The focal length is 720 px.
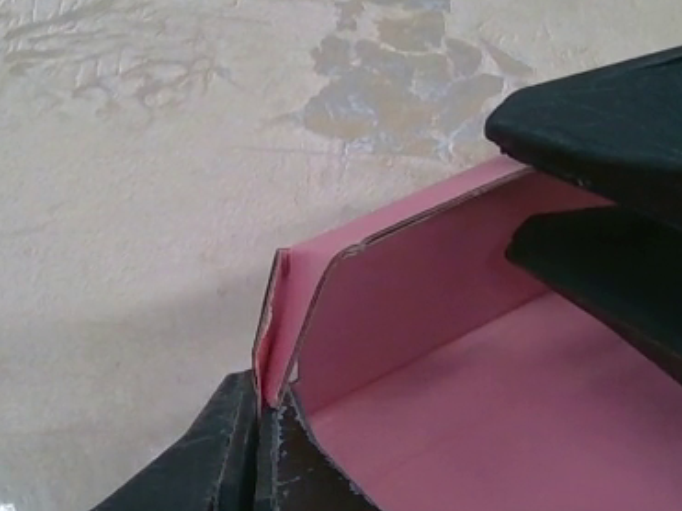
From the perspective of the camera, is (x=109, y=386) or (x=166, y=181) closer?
(x=109, y=386)

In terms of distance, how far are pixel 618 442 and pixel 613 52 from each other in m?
0.16

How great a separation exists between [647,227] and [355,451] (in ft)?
0.32

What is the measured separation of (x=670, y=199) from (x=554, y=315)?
0.12 meters

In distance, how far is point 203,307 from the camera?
21.4 centimetres

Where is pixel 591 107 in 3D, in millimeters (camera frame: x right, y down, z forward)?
(47, -28, 137)

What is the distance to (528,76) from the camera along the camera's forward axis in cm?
28.4

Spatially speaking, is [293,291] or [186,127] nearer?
[293,291]

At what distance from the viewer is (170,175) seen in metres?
0.23

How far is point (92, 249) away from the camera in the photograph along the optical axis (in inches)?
8.42

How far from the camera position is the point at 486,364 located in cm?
22.1

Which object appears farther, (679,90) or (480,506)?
(480,506)

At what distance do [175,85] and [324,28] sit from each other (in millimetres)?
63

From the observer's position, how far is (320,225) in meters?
0.23

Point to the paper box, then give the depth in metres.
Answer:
[567,440], 0.214 metres

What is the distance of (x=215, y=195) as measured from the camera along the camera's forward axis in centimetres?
23.1

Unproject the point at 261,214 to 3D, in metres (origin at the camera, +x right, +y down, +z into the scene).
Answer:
(-0.026, -0.013, 0.232)

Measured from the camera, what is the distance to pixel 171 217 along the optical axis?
0.22m
